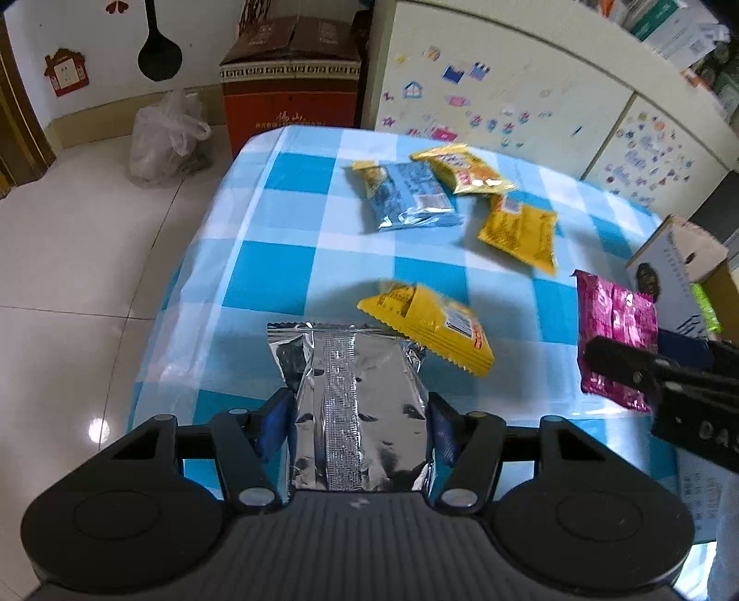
- I want to know how far the silver packet at 356,393 is from the blue packet at 411,194.
- About 18.0 cm
- Let me check the distance from point 464,427 to point 557,340.
- About 16.8 cm
- When you look at this picture and think about how far things are from the camera, which would you say is nearer, the blue packet at 411,194 or point 218,383?
- Point 218,383
- What distance is there between point 184,59 and point 218,383?
- About 84.4 cm
- Can you tell if the silver packet at 356,393 is more than 6 cm away from the camera? True or false?
- True
- Guess how far point 184,59 is from the lens.
- About 57.7 cm
- From where this photo was taken, how far away is point 557,340?
- About 22.4 cm
- Which one is closer to the lens, point 534,436 or point 469,107, in this image?
- Point 534,436
